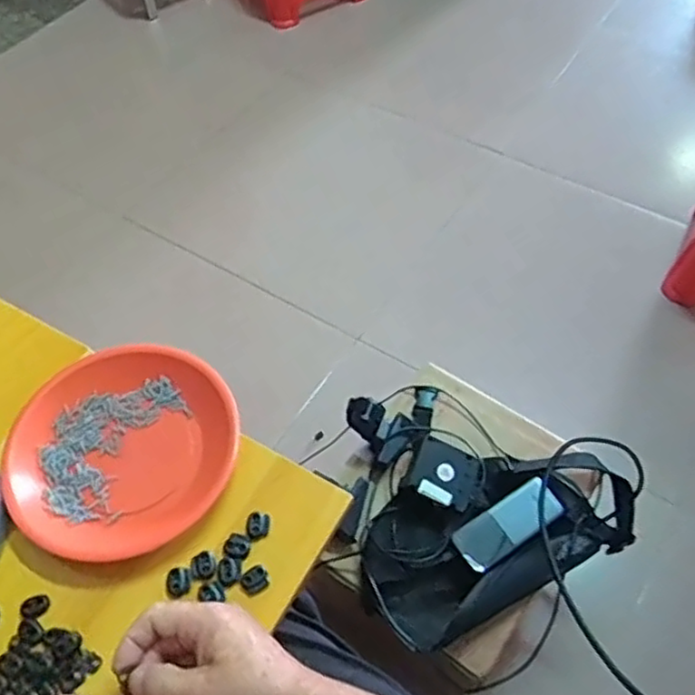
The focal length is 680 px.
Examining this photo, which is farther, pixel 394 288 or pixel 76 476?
pixel 394 288

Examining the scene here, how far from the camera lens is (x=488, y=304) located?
166.5cm

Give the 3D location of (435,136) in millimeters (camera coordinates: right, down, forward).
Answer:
(202, -486, 1573)

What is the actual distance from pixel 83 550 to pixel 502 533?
0.460m

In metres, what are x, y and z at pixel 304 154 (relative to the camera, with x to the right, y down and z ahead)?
(-0.109, -0.487, 1.725)

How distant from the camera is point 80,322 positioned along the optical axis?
1859mm

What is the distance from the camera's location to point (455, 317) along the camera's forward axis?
1726mm

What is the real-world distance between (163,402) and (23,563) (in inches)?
6.86

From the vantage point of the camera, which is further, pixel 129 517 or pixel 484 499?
pixel 484 499

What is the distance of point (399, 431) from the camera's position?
0.886 m

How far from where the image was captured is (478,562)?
0.780 meters

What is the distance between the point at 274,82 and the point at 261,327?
0.691 meters

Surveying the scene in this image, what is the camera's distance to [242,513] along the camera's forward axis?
0.569 m

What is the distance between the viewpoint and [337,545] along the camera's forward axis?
0.832m

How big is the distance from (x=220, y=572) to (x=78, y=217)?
136.4cm

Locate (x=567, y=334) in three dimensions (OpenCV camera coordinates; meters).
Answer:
(0.496, -0.030, 1.539)

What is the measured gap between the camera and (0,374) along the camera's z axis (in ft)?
2.166

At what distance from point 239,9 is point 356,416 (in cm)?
173.1

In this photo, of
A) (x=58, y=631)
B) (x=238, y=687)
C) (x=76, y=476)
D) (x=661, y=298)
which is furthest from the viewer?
(x=661, y=298)

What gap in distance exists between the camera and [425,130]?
62.22 inches

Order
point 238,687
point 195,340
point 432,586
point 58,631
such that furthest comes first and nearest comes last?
1. point 195,340
2. point 432,586
3. point 58,631
4. point 238,687

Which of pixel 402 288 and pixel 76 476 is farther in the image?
pixel 402 288

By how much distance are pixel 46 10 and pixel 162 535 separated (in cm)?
211.3
